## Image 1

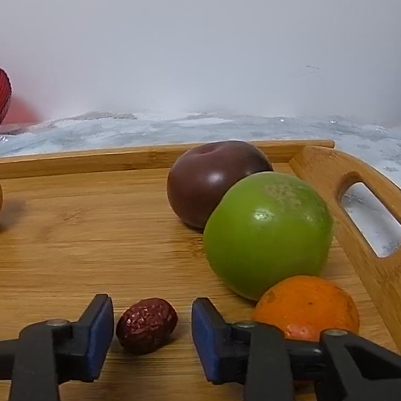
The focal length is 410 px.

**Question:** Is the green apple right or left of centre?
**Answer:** right

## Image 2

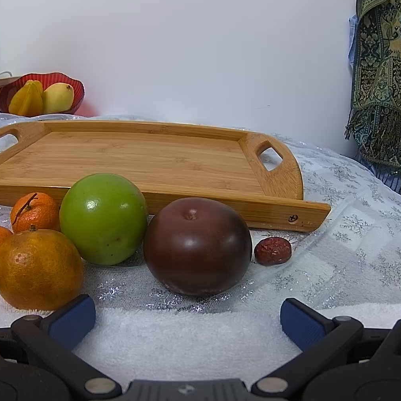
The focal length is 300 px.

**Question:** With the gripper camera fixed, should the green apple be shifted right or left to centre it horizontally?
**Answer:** right

